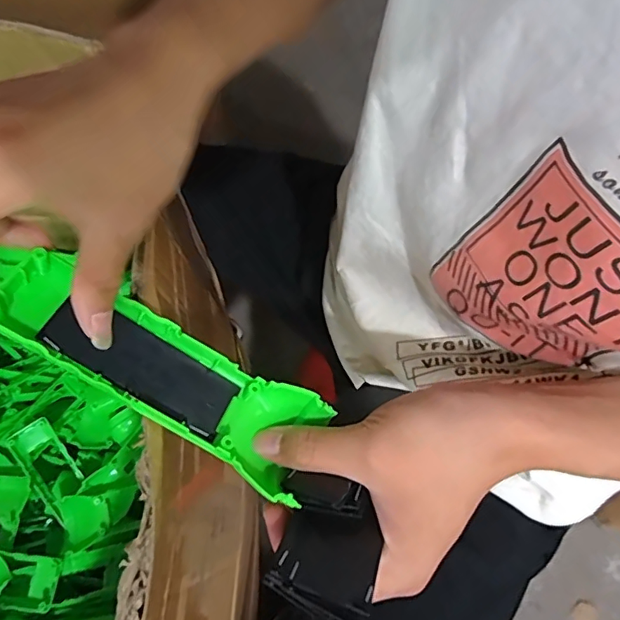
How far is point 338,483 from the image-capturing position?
0.229 meters

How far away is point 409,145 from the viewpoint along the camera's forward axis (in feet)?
0.953

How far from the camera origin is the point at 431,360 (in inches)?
14.12

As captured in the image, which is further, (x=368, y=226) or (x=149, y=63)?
(x=368, y=226)

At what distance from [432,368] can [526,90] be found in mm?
194

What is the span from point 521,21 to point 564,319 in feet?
0.441

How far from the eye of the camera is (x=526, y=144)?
0.228 m

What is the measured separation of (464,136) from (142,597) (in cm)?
25.4

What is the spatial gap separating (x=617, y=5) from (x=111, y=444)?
55.7 cm

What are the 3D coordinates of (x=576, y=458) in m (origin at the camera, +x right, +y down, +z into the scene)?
(0.122, 0.068, 0.244)

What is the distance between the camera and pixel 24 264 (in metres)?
0.220

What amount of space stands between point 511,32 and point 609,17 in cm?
3.9

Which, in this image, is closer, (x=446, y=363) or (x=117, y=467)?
(x=446, y=363)

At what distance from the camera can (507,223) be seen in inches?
10.12

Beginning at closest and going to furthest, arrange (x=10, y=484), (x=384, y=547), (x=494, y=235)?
(x=384, y=547) < (x=494, y=235) < (x=10, y=484)

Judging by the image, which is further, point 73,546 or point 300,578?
point 73,546

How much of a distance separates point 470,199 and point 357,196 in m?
0.091

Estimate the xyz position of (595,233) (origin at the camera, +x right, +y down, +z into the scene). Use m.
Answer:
(0.116, -0.032, 0.213)

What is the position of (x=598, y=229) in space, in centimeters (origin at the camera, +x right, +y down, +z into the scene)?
(11.6, -3.3, 21.1)

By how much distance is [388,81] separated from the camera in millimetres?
277

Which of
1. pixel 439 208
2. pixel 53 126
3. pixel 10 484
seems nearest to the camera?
pixel 53 126

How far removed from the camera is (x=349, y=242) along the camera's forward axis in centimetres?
37.5

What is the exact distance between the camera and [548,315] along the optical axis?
0.258 m
